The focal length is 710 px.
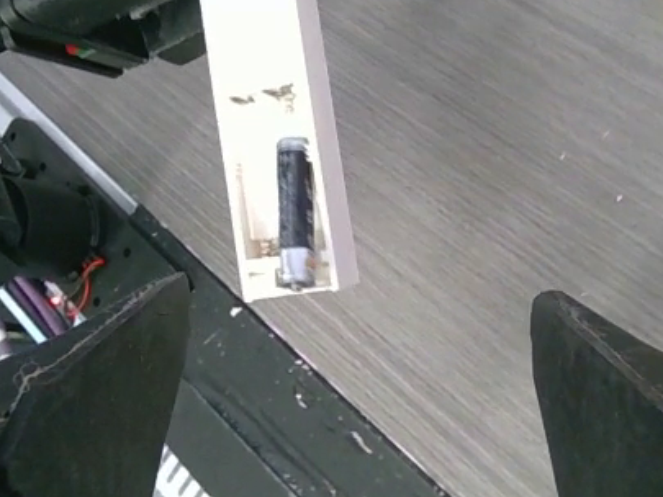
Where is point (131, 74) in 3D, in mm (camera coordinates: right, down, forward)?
(-134, -118, 482)

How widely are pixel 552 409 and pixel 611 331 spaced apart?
0.078ft

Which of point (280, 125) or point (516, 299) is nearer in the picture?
point (280, 125)

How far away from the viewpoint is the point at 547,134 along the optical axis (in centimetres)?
35.2

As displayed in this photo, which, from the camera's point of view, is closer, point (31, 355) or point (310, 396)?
point (31, 355)

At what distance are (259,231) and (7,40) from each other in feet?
0.306

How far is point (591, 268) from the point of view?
13.39 inches

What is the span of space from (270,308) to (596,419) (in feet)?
1.070

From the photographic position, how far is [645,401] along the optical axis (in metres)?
0.087

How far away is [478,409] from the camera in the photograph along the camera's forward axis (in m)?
0.363

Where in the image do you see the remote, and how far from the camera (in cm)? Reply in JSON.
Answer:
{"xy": [269, 58], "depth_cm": 19.8}

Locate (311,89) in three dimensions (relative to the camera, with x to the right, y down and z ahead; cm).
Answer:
(-0.5, -4.5, 19.7)

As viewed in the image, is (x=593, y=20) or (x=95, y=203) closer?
(x=593, y=20)

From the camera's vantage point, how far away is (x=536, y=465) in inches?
13.70

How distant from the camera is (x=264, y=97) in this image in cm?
20.0

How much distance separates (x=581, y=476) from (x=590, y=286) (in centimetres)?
24.4

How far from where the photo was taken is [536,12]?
35.8 centimetres

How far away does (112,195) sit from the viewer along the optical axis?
1.594 feet
